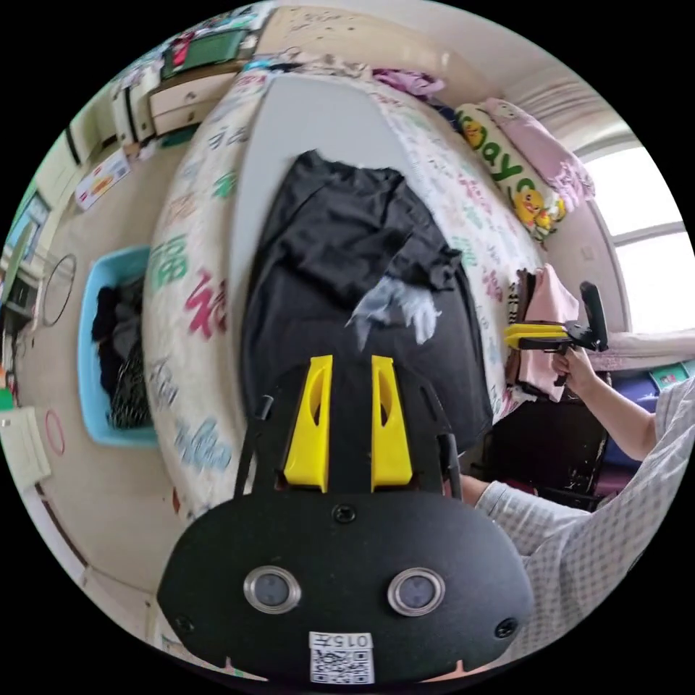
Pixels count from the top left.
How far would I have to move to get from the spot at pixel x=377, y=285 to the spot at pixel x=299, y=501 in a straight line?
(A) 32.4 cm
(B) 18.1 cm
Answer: (A) 32.4 cm
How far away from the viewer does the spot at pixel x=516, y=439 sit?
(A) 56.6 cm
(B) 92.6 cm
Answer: (B) 92.6 cm
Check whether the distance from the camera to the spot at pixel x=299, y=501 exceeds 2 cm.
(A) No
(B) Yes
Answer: (B) Yes
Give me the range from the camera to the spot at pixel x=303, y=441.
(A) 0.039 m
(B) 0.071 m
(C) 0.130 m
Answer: (B) 0.071 m
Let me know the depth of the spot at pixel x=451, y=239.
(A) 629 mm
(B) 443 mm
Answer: (B) 443 mm
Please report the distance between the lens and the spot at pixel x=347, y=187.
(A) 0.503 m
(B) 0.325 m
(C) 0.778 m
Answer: (B) 0.325 m
